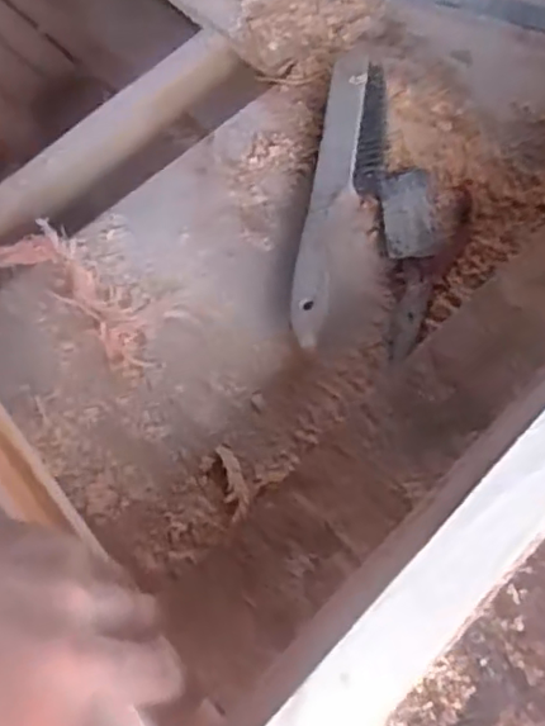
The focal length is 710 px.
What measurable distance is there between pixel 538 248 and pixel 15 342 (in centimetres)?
35.3

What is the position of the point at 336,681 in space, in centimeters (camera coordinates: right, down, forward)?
(2.5, 12.3, 28.8)

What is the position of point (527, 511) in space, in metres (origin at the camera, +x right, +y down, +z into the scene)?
(0.108, 0.062, 0.309)

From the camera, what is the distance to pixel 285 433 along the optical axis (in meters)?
0.454

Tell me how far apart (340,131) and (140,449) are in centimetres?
26.5

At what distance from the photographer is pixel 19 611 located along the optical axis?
0.264m

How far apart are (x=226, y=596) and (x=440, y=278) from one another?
24.3cm

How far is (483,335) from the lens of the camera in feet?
1.438

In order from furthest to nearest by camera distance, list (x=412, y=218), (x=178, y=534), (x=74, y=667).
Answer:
(x=412, y=218)
(x=178, y=534)
(x=74, y=667)

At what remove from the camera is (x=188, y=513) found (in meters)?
0.437

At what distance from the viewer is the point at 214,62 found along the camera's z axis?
0.590 metres

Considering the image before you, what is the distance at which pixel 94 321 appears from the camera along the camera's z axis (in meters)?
0.484

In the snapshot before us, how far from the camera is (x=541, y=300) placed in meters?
0.443

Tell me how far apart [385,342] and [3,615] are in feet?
0.959

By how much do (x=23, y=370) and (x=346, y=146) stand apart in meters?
0.272

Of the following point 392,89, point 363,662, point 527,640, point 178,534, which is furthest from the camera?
point 527,640

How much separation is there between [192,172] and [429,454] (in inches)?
10.90

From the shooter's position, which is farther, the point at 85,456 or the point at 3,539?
the point at 85,456

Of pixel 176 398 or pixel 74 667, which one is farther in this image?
pixel 176 398

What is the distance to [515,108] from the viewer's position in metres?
0.541

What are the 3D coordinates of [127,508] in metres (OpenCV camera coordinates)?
(-0.088, 0.088, 0.440)

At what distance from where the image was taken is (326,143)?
0.509m
